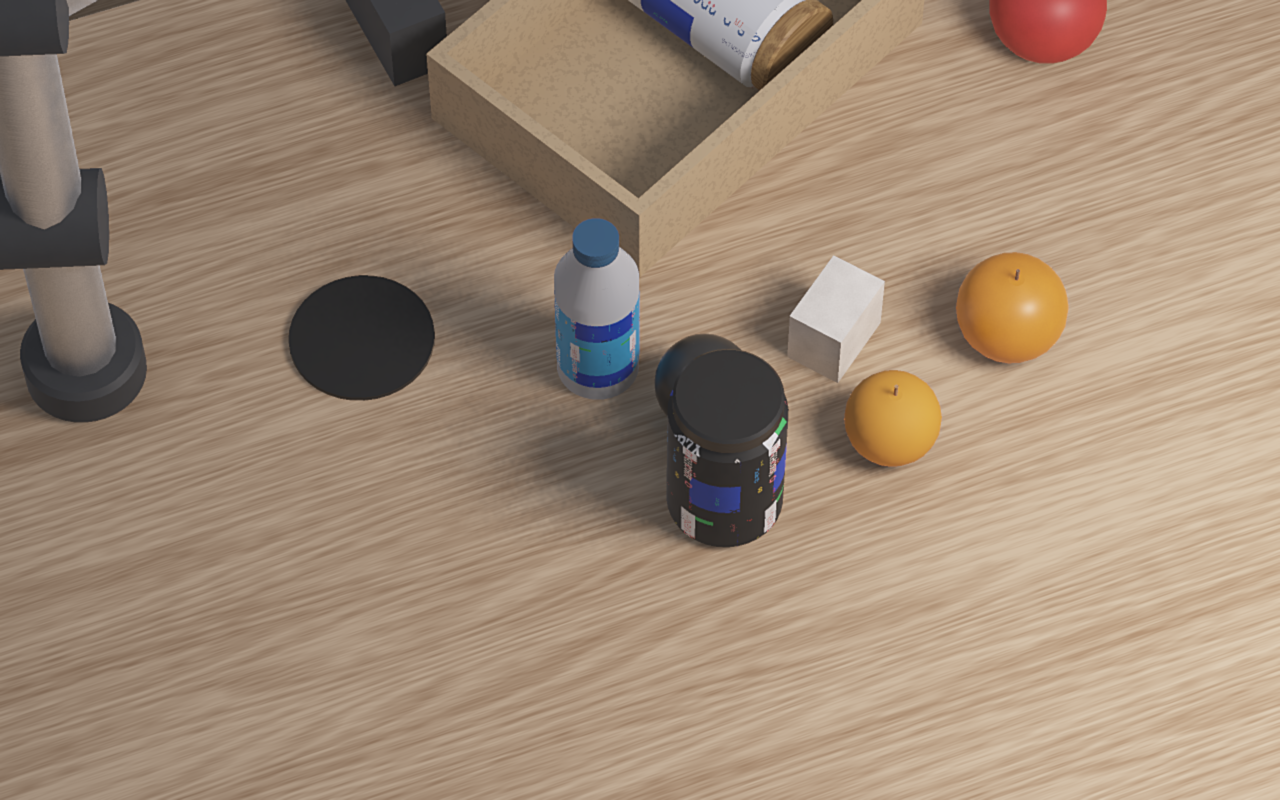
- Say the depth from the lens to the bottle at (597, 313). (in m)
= 2.39
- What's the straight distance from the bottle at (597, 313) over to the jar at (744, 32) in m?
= 0.28
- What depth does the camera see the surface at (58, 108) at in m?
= 2.23
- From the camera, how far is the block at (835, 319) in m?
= 2.45
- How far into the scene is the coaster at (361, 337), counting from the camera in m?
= 2.50
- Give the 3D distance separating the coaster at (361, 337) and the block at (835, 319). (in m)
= 0.32
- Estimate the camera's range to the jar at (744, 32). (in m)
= 2.55
